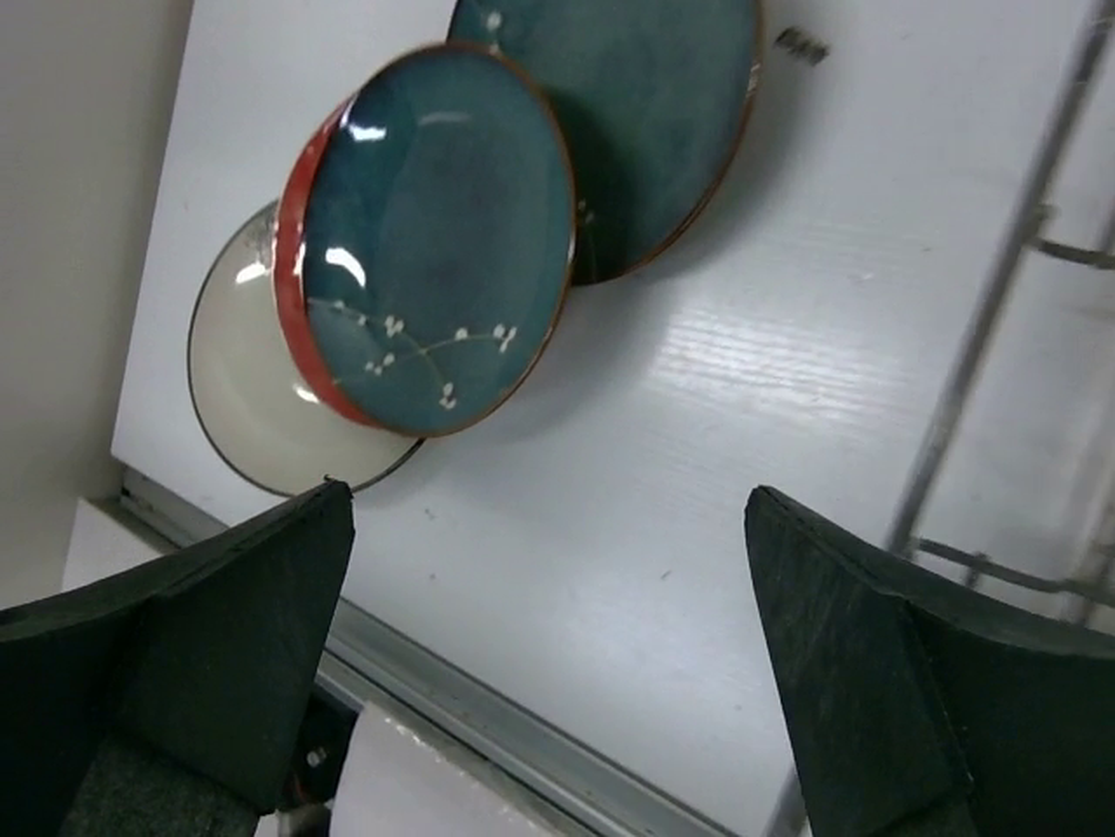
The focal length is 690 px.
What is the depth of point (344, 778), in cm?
46.5
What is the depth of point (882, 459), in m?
0.310
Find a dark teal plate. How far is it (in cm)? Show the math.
Location: (439, 231)
Opposite edges: (438, 47), (438, 435)
Span in pixels = 435 − 47 = 388 px
Actual span ≈ 21.1 cm
Distance = focal length × actual span ÷ span in pixels = 690 × 21.1 ÷ 388 = 37.5 cm
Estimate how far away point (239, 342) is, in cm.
50.2
